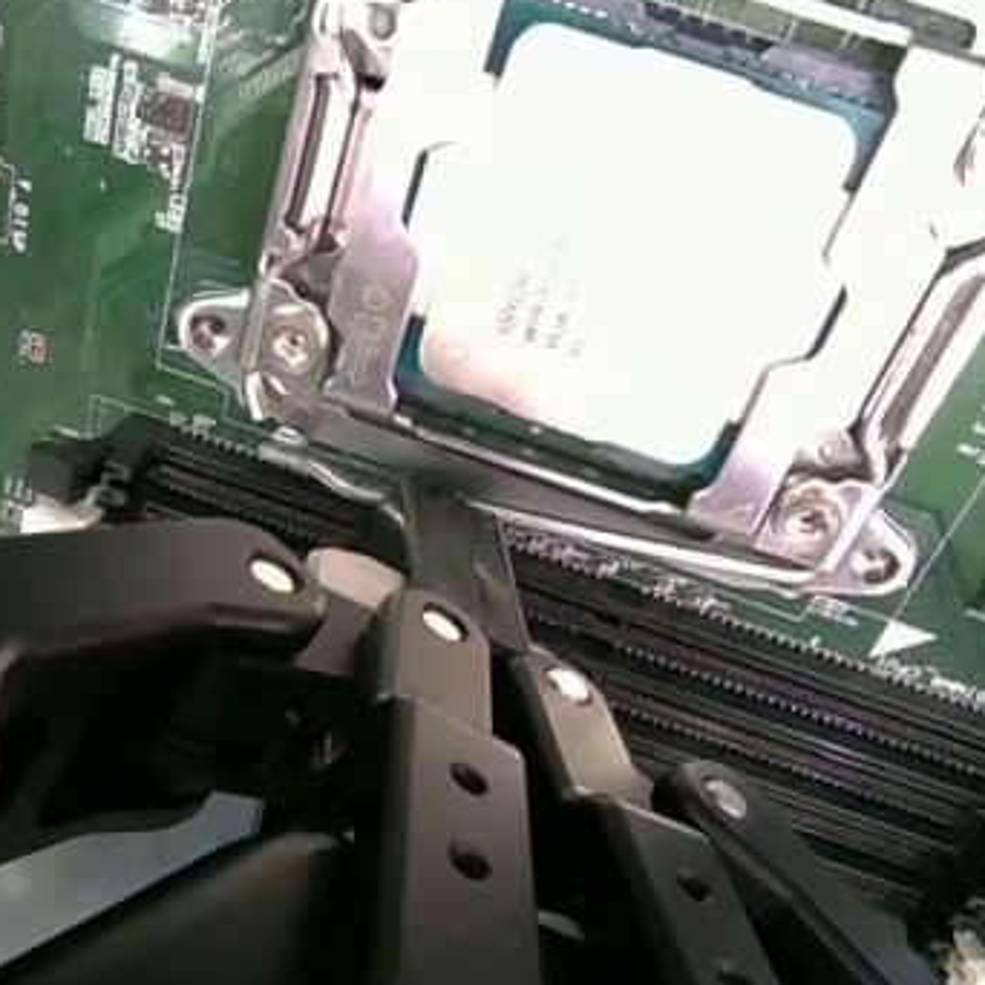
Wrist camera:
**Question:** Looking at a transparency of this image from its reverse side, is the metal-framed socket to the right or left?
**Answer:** Right.

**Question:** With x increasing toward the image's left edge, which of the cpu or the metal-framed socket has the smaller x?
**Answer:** The cpu.

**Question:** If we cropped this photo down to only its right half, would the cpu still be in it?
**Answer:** Yes.

